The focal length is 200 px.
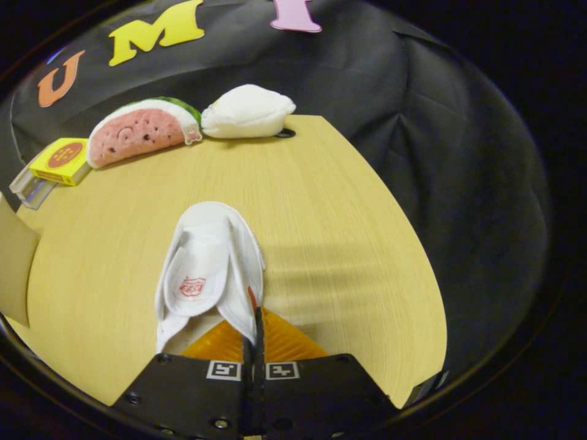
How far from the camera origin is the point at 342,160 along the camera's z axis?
1.137 feet

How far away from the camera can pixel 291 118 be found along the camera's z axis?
48.6 cm

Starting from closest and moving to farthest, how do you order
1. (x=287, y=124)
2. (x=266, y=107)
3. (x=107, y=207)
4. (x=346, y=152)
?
(x=107, y=207)
(x=266, y=107)
(x=346, y=152)
(x=287, y=124)

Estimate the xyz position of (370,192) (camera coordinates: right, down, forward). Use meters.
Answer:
(0.122, -0.048, 0.290)

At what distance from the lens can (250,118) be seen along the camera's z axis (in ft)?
1.032

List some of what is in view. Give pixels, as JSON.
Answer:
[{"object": "slipper", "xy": [206, 269]}]

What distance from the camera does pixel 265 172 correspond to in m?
0.301

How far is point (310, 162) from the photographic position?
330mm

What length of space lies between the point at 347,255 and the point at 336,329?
3.68 inches

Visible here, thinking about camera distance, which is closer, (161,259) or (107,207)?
(161,259)

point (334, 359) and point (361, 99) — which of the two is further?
point (361, 99)

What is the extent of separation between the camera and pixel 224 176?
0.946 feet

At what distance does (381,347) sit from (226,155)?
0.405 meters

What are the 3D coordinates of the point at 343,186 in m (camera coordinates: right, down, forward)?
(0.079, -0.059, 0.294)

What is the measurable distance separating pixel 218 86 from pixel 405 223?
2.111 ft

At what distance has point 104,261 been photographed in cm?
16.3

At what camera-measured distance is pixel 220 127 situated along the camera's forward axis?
0.328 m

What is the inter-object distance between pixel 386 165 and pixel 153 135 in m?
0.833
